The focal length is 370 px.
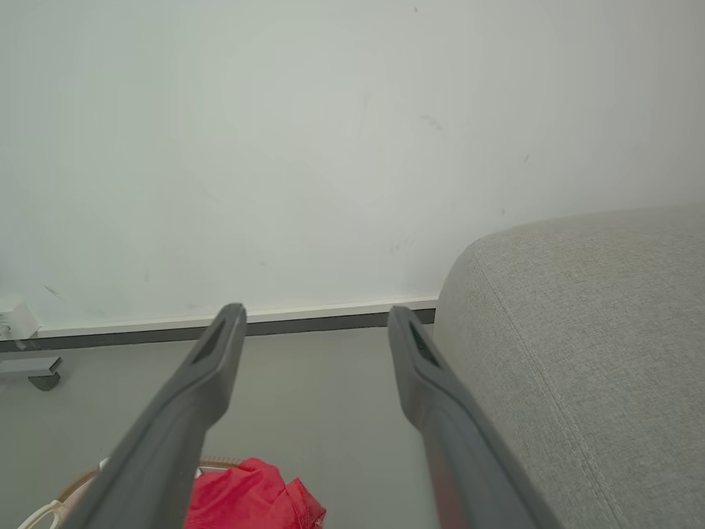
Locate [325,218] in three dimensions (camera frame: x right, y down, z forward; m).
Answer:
(-0.056, -0.090, 0.725)

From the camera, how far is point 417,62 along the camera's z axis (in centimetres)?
59.6

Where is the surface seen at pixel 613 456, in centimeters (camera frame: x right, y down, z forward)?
(15.8, 11.6, 21.7)

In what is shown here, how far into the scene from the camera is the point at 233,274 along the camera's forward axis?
0.79m

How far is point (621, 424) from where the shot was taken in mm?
228

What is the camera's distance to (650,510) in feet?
0.62

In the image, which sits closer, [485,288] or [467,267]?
[485,288]

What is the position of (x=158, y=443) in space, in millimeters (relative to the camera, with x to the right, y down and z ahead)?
(-36, 33, 62)

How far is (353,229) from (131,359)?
636mm

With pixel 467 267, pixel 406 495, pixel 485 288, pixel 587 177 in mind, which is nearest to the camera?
pixel 485 288

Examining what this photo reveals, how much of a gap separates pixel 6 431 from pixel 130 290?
1.307ft

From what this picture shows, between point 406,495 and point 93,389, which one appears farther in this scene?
point 93,389

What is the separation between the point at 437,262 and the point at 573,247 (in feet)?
1.27

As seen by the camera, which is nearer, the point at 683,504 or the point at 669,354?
the point at 683,504

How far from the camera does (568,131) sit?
0.64 m

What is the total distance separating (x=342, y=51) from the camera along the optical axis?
587 mm

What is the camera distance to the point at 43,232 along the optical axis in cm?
74.2

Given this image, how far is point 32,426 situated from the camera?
68.5cm

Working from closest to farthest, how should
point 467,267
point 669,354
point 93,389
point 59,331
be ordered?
1. point 669,354
2. point 467,267
3. point 93,389
4. point 59,331

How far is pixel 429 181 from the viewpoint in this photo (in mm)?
688

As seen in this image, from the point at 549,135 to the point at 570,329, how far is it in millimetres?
466

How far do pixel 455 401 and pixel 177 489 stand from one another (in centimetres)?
5.8

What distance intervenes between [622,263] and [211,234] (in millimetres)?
674
